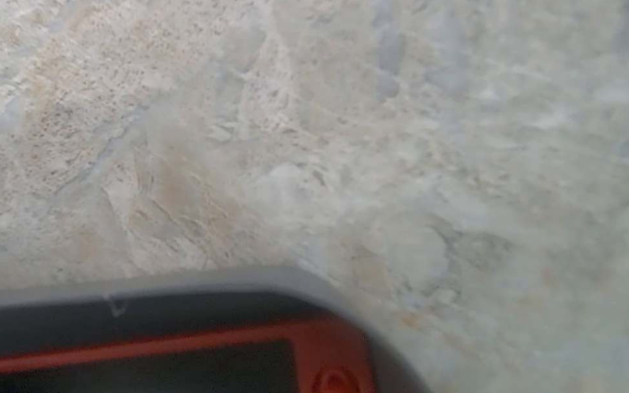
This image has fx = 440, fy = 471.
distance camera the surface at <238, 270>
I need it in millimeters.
106 millimeters
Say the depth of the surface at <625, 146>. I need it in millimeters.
111 millimeters
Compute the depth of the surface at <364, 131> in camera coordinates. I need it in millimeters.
110 millimeters
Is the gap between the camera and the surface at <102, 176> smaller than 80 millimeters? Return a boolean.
false
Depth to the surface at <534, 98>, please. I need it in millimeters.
110 millimeters
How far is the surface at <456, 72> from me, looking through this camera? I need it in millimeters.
109 millimeters
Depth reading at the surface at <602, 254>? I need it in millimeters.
113 millimeters
